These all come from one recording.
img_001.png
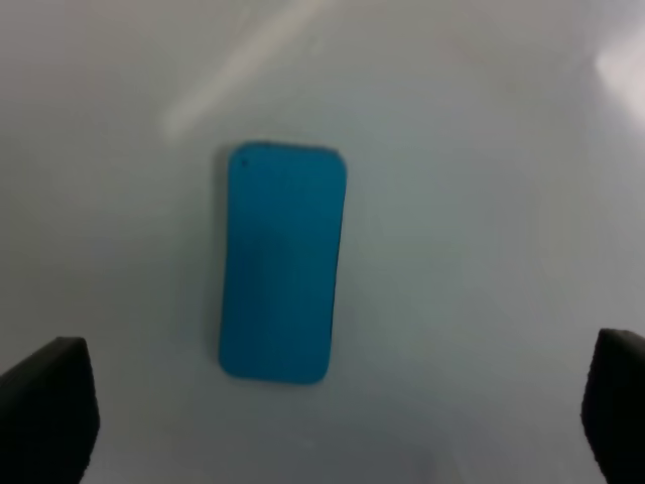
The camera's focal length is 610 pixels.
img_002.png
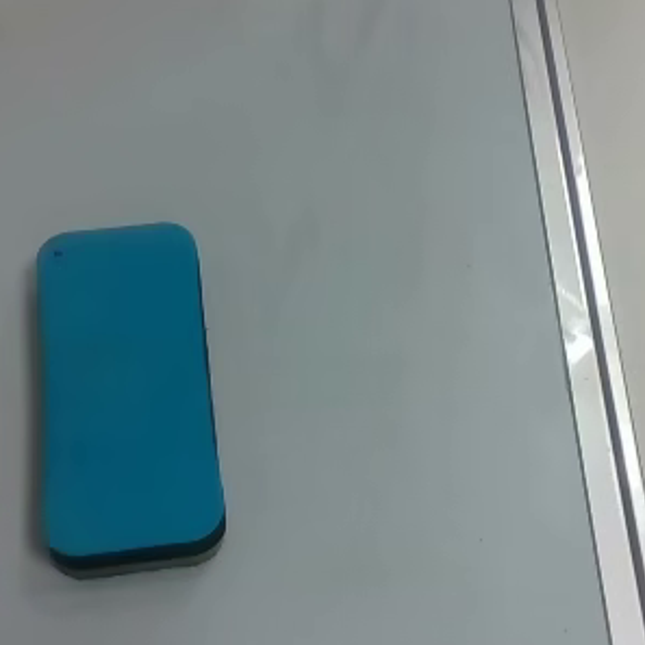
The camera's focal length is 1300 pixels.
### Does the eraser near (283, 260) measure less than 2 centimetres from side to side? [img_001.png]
No

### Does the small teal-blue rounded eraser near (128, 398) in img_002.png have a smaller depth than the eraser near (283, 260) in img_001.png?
No

